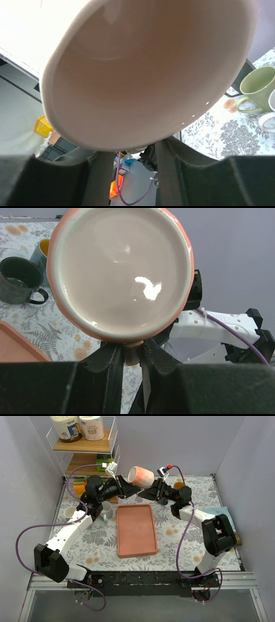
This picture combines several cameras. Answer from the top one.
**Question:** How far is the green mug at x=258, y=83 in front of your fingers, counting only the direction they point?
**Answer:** ~9.7 in

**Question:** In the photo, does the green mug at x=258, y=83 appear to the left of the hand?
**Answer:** No

